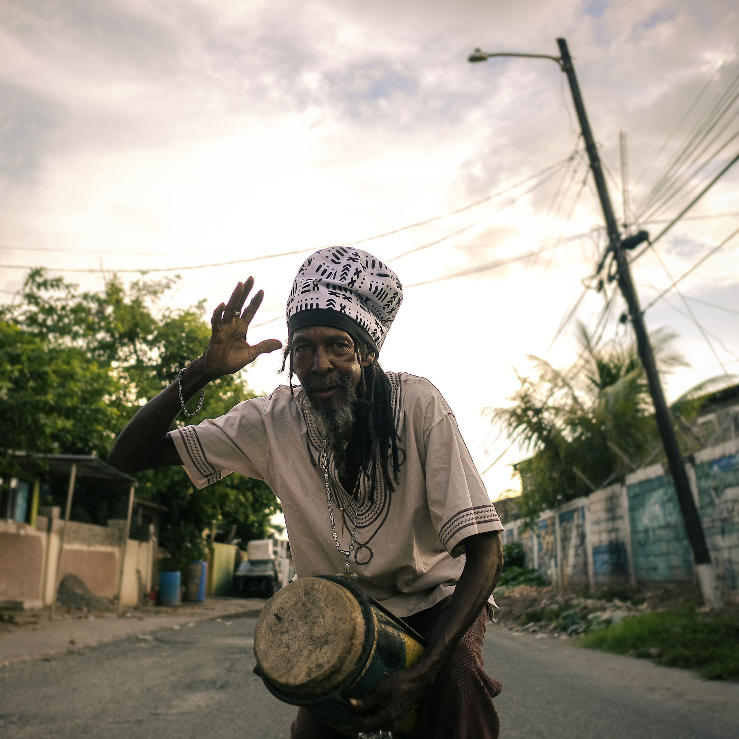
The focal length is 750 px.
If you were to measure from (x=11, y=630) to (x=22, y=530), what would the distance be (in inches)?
118

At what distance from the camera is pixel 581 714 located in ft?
17.2

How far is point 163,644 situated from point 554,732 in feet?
22.7

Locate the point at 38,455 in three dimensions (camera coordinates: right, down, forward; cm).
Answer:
(-560, 146, 1264)

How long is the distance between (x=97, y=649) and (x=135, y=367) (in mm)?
17848

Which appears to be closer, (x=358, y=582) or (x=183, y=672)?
(x=358, y=582)

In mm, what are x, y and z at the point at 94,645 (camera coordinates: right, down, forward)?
(-3611, 3622, 9805)

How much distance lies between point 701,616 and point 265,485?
20.2 metres

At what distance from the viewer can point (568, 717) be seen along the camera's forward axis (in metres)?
5.12

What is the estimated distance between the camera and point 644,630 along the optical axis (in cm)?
909

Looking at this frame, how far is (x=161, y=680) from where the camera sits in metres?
6.84

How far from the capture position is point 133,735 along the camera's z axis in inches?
182

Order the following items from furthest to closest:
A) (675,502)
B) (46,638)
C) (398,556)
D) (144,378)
(144,378)
(675,502)
(46,638)
(398,556)

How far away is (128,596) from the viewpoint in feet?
62.6

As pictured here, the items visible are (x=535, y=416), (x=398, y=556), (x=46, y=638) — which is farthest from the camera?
(x=535, y=416)

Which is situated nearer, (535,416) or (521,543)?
(535,416)

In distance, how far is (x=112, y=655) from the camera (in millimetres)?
8828

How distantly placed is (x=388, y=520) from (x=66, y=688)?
552 cm

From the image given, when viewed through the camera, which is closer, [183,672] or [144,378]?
[183,672]

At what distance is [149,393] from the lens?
23.1 meters

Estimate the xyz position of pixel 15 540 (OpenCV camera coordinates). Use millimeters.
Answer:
(-6225, 3014, 13153)

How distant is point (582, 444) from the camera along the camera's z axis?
17255 millimetres

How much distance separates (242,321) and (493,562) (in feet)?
3.54
